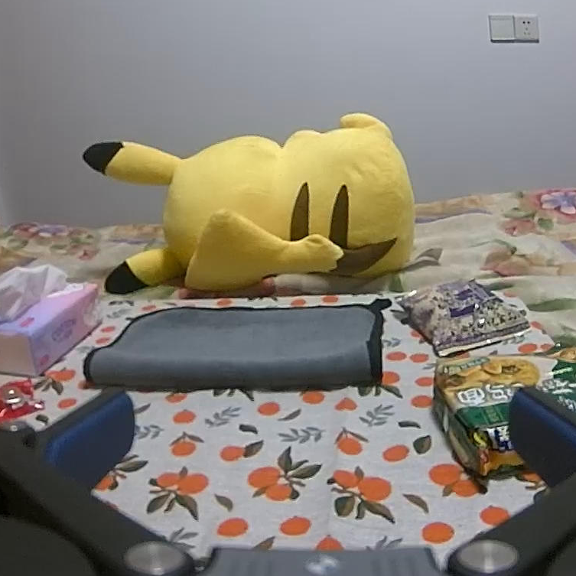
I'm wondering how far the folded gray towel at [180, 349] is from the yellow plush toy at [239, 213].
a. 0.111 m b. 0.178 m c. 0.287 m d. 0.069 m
c. 0.287 m
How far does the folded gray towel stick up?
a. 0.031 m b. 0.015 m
a. 0.031 m
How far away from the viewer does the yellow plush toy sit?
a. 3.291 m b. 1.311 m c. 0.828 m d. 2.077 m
c. 0.828 m
